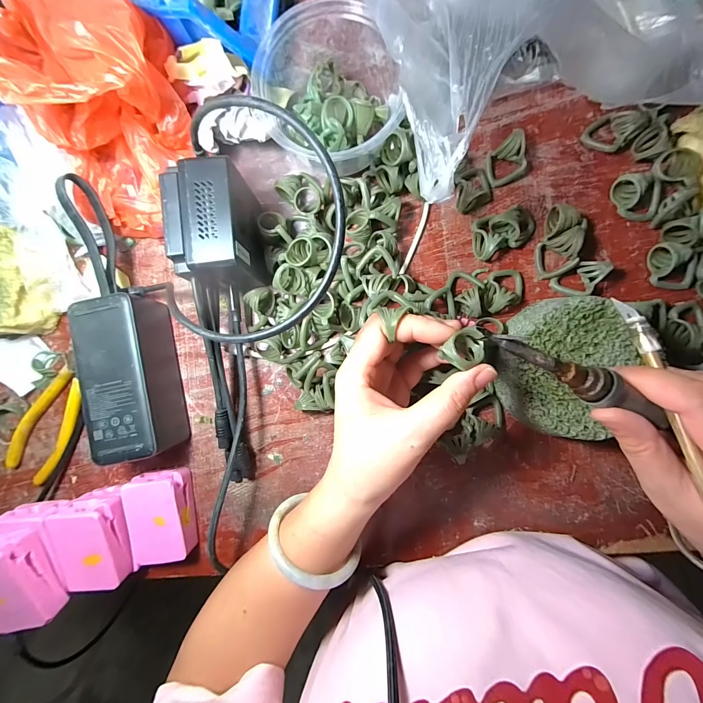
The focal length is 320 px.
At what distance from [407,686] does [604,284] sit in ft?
1.015

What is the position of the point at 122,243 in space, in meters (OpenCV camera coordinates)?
(-0.215, -0.101, 0.299)

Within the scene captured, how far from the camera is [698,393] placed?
0.519ft

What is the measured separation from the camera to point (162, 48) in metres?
0.236

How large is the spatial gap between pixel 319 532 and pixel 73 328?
0.795 ft

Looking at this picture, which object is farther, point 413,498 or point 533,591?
point 413,498

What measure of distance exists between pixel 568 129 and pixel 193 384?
39.7 cm

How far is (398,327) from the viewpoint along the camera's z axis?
191 mm

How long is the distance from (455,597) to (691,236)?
1.044 feet

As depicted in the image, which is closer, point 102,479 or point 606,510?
point 606,510

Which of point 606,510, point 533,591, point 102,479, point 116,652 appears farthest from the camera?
point 116,652

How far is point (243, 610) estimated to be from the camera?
22.1 centimetres

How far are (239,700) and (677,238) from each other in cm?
47.0

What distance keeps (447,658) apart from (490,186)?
0.329m

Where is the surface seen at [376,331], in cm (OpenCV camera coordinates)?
(1.5, -1.2, 19.2)

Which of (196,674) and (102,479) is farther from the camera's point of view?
(102,479)

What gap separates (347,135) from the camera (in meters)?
0.259

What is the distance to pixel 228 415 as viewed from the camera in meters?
0.261

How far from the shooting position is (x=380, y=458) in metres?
0.183

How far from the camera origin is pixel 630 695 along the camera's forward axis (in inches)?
5.83

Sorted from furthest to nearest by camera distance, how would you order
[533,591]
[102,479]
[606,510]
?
1. [102,479]
2. [606,510]
3. [533,591]

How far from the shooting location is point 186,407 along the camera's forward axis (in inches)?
11.44

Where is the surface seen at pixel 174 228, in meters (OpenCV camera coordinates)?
(-0.121, -0.084, 0.217)
